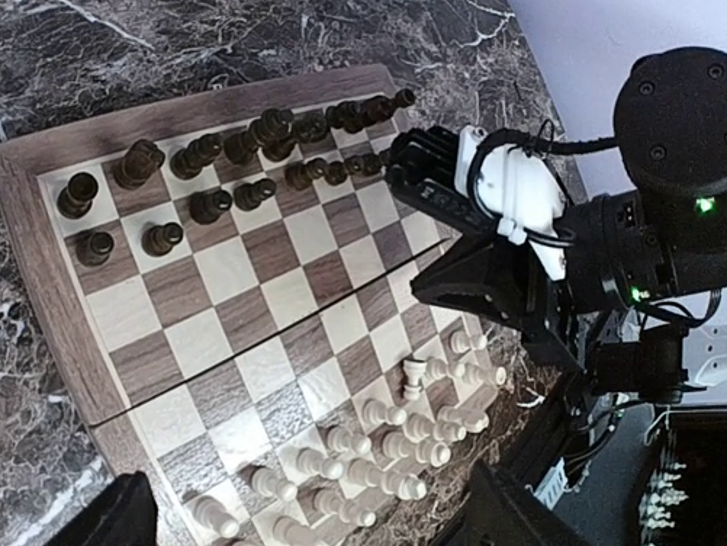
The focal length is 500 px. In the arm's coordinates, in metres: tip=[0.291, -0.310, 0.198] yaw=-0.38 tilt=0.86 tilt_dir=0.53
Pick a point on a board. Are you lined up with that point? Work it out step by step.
Board: at (211, 356)
Going straight down, the gripper lands at: (119, 410)
Offset right in the image ≈ 0.049 m
Offset up in the image ≈ 0.027 m
Image right, in the arm's axes = (cos(yaw), sin(yaw)) = (cos(-0.38), sin(-0.38)) = (0.929, -0.371)
Image up, in the arm's axes = (-sin(yaw), cos(yaw)) = (0.371, 0.929)
Move = offset right × image right + offset up × image up = 0.049 × (0.929, -0.371) + 0.027 × (0.371, 0.929) = (0.056, 0.007) m
Target = tip + move = (0.291, -0.310) + (0.056, 0.007) = (0.347, -0.303) m
Distance to move = √(0.056² + 0.007²) = 0.056 m
Lined up (within 0.02 m)? 0.056 ≥ 0.02, so no
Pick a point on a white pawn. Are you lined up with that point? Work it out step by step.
White pawn: at (269, 485)
Going straight down, the gripper lands at: (119, 410)
Offset right in the image ≈ 0.077 m
Offset up in the image ≈ -0.044 m
Image right, in the arm's axes = (cos(yaw), sin(yaw)) = (cos(-0.38), sin(-0.38)) = (0.929, -0.371)
Image up, in the arm's axes = (-sin(yaw), cos(yaw)) = (0.371, 0.929)
Move = offset right × image right + offset up × image up = 0.077 × (0.929, -0.371) + (-0.044) × (0.371, 0.929) = (0.055, -0.069) m
Target = tip + move = (0.291, -0.310) + (0.055, -0.069) = (0.346, -0.379) m
Distance to move = √(0.055² + (-0.069)²) = 0.088 m
Lined up (within 0.02 m)? 0.088 ≥ 0.02, so no
